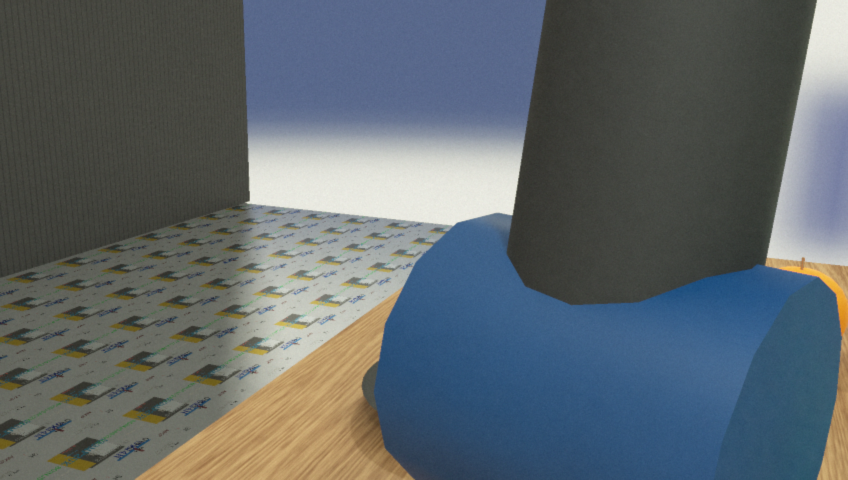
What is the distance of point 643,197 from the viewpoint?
0.610 feet

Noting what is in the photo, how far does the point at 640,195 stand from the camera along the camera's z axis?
0.186m

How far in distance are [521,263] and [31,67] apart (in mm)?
4272

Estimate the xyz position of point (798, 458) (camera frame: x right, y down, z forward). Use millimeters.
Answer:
(98, 57, 207)

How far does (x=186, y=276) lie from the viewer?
3.960 meters

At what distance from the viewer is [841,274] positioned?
891 millimetres

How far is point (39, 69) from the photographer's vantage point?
394.9cm

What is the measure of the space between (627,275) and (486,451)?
0.057 meters

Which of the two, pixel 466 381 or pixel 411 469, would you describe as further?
pixel 411 469

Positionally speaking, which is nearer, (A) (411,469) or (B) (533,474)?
(B) (533,474)

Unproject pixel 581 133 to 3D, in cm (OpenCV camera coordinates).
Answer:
(3.8, -2.6, 19.3)

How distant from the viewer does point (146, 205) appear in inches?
187.81

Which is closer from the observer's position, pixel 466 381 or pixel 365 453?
pixel 466 381

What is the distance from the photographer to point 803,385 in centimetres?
19.8

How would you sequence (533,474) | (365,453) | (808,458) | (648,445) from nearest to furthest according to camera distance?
1. (648,445)
2. (533,474)
3. (808,458)
4. (365,453)

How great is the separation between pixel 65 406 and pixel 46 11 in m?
2.292

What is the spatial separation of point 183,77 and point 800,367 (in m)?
5.124

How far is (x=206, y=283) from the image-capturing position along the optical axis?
385.6cm

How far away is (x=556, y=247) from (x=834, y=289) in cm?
52.2

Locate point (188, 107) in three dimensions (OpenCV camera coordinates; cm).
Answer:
(-149.5, -84.1, 502.4)

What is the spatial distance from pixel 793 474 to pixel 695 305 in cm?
6.2

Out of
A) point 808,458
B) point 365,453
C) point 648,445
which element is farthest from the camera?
point 365,453

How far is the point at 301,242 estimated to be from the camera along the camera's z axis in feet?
15.272
